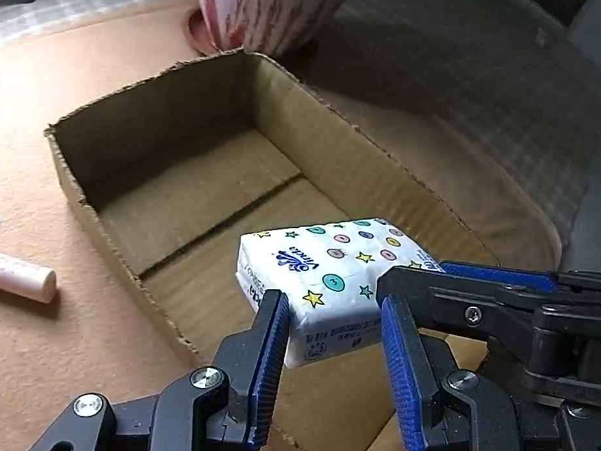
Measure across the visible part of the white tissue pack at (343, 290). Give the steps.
Physical size ~ 5.0 cm
Endpoints: (324, 224), (360, 347)
Size in pixels = sqrt((360 - 324)**2 + (347 - 224)**2) = 128 px
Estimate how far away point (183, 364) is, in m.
0.197
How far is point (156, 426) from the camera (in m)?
0.062
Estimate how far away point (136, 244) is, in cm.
22.3
